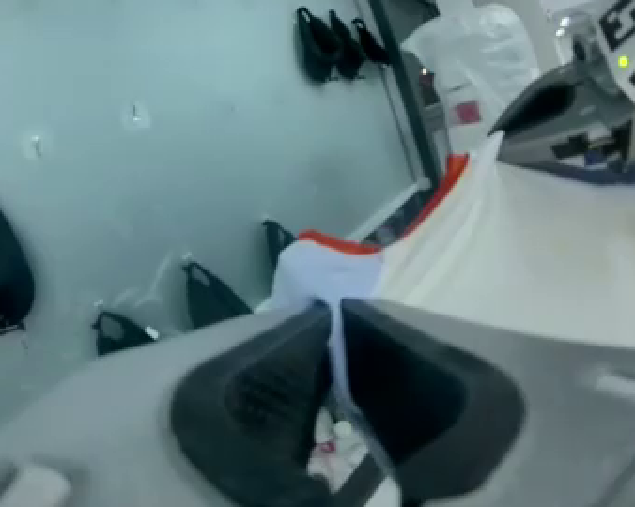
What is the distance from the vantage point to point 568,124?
154 millimetres

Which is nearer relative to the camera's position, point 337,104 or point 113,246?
point 113,246

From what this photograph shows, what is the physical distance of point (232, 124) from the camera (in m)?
0.600

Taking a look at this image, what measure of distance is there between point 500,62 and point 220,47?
67.1cm

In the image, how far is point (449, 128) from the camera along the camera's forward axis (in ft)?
2.139

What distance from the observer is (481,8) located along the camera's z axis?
416mm

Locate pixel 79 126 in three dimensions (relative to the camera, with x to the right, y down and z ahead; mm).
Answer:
(-438, -196, 393)

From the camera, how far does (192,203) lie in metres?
0.564

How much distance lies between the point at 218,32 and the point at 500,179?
27.82 inches

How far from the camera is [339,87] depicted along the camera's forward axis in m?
0.837

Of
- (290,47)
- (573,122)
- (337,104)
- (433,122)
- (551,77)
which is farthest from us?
(433,122)

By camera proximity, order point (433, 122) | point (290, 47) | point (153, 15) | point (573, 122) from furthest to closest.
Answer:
point (433, 122) → point (290, 47) → point (153, 15) → point (573, 122)

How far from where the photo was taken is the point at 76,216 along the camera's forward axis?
0.420 meters

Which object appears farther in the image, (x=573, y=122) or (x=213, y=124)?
(x=213, y=124)

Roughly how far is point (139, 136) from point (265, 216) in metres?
0.338

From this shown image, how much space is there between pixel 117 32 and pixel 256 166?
1.432ft

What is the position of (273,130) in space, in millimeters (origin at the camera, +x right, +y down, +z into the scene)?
(-118, -313, 679)

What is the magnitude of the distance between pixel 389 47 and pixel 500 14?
64.7 cm

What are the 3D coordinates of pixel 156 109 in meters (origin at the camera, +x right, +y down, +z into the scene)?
(-0.336, -0.272, 0.481)

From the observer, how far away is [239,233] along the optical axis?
64.7 centimetres

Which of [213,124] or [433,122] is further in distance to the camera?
[433,122]

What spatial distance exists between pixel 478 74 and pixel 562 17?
7.688 m

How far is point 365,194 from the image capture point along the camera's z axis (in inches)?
37.55
